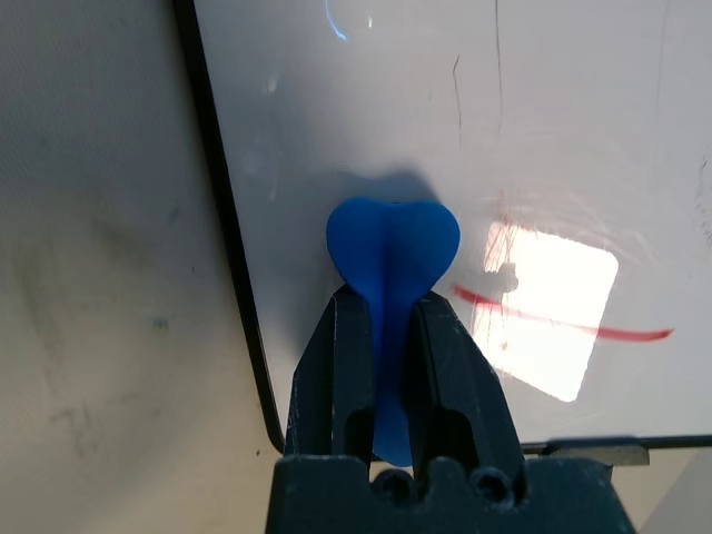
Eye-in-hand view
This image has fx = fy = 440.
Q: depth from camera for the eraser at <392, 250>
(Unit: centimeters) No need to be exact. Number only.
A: 11
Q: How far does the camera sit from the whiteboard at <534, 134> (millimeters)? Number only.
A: 118
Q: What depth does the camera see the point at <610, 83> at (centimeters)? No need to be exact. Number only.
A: 11
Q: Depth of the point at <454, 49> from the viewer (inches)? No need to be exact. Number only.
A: 4
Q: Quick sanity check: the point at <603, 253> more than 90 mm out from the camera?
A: yes
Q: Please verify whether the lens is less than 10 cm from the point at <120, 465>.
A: no
